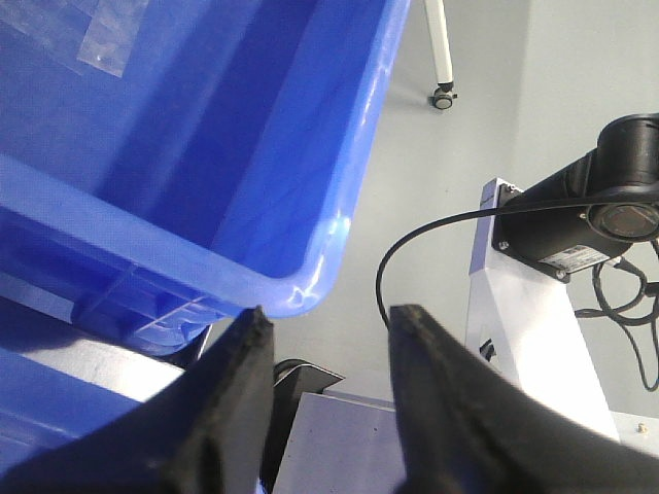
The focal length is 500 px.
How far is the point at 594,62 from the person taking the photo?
7.131ft

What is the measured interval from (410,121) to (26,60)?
1.388 metres

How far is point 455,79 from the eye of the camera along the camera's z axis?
5.843 feet

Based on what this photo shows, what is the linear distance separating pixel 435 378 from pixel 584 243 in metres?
0.422

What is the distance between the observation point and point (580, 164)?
0.440m

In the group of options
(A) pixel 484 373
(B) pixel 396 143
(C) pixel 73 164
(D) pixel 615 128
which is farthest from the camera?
(B) pixel 396 143

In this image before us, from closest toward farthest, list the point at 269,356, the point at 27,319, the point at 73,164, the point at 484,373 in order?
the point at 484,373 → the point at 269,356 → the point at 27,319 → the point at 73,164

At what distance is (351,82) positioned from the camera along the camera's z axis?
0.259m

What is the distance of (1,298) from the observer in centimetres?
27.0

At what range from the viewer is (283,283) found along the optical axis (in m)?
0.188

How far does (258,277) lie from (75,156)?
0.203 m

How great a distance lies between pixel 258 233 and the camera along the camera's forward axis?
273 millimetres

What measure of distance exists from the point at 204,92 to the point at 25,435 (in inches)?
11.61

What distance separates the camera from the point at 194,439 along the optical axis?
0.065 m

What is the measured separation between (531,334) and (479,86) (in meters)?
1.502

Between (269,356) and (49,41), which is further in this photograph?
(49,41)

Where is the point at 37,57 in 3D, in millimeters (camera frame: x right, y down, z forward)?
(-190, -109, 331)

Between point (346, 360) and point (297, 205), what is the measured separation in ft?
3.459

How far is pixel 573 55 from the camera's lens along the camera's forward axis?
2.129 m

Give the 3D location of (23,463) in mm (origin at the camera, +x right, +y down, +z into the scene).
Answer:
(-37, 29, 62)

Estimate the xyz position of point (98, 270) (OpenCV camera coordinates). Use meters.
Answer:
(-0.092, 0.018, 0.202)

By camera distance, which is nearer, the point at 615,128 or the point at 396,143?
the point at 615,128
